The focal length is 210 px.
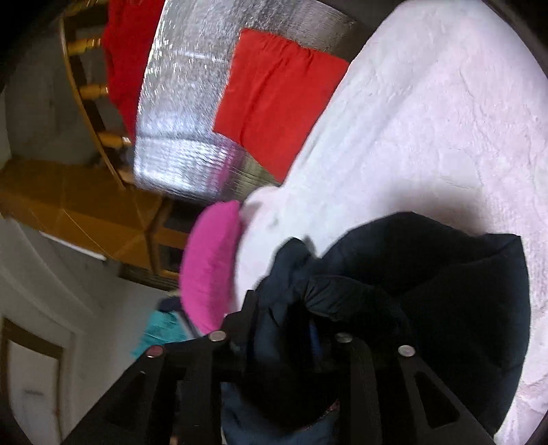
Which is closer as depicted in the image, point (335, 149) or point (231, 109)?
point (335, 149)

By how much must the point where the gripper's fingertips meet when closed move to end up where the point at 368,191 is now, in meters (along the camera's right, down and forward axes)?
(0.098, -0.091, 0.083)

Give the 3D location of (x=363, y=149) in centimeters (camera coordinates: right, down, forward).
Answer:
(10.7, -11.6, 23.3)

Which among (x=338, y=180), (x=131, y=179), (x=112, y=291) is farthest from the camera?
(x=112, y=291)

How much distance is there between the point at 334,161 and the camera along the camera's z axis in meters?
0.300

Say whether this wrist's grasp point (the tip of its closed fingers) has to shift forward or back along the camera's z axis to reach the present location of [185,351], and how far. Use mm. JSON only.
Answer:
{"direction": "back", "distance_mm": 60}

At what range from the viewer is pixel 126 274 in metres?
3.744

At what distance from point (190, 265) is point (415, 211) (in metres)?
0.554

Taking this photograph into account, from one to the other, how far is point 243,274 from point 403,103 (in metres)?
0.494

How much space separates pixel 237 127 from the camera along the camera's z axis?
1.986ft

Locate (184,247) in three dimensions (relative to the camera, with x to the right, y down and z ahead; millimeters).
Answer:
(-441, 29, 927)

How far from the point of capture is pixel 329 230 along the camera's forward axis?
10.63 inches

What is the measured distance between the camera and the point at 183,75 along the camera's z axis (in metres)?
0.498

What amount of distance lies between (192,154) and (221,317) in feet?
2.117

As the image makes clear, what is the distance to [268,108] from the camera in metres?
0.492

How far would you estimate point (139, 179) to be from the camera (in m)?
0.817

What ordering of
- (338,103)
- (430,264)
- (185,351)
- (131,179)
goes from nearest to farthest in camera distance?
(185,351) → (430,264) → (338,103) → (131,179)

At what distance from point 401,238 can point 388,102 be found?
0.193m

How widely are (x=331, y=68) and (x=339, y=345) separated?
539 millimetres

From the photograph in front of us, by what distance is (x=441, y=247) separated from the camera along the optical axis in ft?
0.325

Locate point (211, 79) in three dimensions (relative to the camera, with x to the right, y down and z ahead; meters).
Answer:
(-0.227, -0.547, 0.531)

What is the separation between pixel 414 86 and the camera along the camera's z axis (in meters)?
0.149

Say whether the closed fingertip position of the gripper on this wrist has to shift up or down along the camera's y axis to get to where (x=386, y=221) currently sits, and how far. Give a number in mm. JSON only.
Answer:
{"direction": "up", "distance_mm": 51}

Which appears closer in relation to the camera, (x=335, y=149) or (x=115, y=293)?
(x=335, y=149)

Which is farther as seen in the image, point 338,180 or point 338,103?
point 338,103

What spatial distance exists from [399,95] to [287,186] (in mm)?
335

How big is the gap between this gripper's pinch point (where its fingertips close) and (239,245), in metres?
0.419
